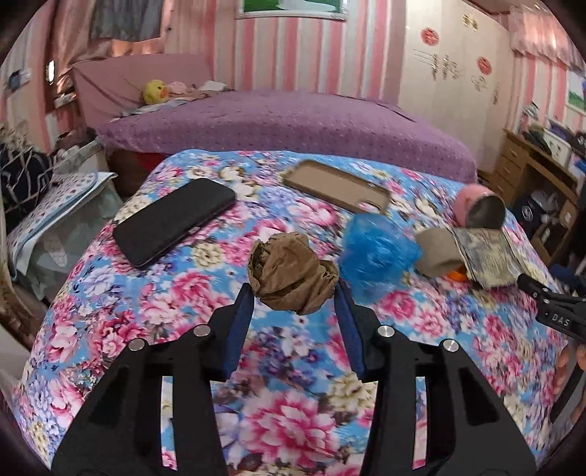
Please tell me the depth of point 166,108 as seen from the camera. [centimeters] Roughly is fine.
114 cm
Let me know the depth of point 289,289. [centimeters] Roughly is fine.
11 cm
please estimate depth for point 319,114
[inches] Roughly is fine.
36 in
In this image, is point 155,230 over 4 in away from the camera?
yes
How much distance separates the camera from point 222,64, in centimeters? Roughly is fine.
216 cm
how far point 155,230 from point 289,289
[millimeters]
180 mm
